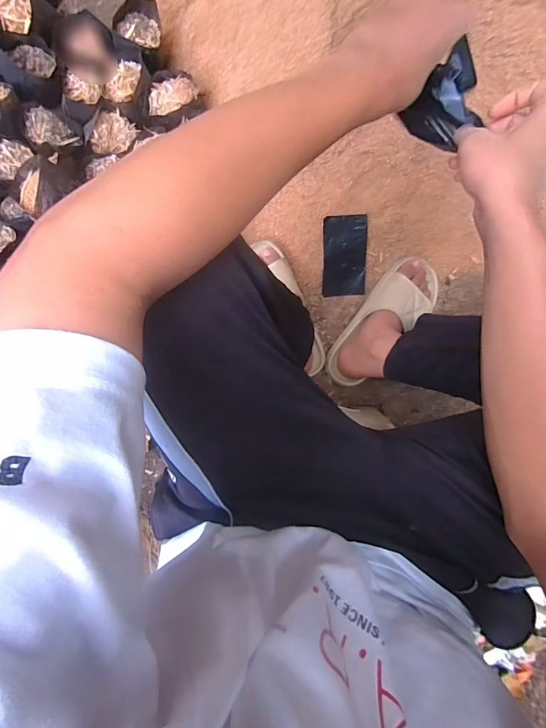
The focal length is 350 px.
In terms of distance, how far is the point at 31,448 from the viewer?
0.377ft

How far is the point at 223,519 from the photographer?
370 mm

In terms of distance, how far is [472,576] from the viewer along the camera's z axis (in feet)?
1.268

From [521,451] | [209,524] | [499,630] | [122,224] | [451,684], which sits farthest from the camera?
[499,630]

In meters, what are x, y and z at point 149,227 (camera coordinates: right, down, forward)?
(-0.061, -0.068, 0.159)

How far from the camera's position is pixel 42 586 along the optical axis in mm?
117

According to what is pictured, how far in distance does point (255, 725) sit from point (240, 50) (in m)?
0.808

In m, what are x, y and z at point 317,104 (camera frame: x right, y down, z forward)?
(0.025, -0.162, 0.203)

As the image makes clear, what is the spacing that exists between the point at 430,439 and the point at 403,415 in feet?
1.180

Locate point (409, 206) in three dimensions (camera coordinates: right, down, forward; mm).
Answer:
(251, -307, 665)

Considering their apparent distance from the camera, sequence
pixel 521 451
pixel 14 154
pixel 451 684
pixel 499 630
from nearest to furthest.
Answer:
pixel 451 684, pixel 521 451, pixel 499 630, pixel 14 154

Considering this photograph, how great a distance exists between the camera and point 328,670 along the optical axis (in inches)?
8.20

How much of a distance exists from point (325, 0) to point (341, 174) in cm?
24.5

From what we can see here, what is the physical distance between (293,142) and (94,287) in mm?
143

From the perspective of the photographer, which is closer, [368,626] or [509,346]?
[368,626]

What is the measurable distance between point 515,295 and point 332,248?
15.42 inches

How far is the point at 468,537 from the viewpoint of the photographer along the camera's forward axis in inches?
14.72

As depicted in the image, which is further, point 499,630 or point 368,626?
point 499,630

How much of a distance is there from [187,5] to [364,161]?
0.477m

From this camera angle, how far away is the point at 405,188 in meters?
0.642

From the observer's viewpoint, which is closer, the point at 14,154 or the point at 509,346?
the point at 509,346

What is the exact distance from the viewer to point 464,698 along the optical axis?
0.263m

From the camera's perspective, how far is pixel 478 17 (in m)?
0.538
